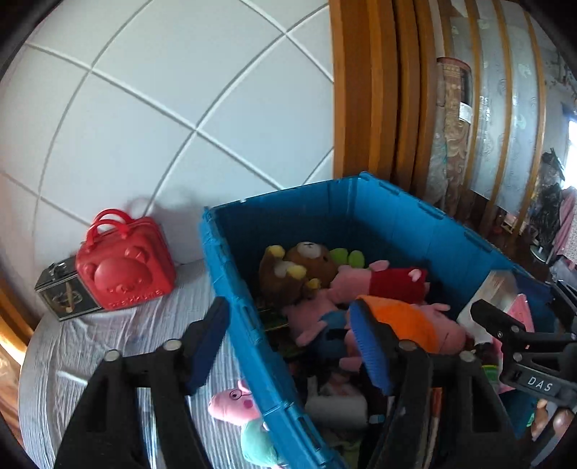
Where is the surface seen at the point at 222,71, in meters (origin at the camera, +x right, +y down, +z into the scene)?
(-0.186, -0.489, 0.465)

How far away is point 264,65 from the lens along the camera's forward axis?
498 mm

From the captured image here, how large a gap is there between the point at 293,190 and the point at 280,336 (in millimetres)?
297

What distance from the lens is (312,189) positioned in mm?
487

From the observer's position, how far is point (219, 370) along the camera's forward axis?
423mm

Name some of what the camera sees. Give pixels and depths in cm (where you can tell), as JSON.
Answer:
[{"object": "bedsheet", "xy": [108, 324], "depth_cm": 49.4}, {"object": "pig plush", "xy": [249, 425]}]

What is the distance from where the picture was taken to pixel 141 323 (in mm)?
514

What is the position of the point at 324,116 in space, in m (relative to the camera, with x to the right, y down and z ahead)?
(0.124, -0.440, 0.665)

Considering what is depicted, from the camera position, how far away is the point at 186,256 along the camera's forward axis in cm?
72.5

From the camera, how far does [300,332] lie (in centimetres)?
34.3

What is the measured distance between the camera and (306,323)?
1.150 ft

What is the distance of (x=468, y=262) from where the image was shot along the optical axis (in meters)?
0.29

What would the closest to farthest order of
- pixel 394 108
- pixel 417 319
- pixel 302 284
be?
pixel 417 319 → pixel 302 284 → pixel 394 108

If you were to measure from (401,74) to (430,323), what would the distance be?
2.583 feet

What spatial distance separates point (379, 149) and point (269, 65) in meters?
0.45

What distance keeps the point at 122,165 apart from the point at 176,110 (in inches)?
8.84

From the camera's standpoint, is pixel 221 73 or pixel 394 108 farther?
pixel 394 108

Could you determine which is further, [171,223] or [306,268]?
[171,223]
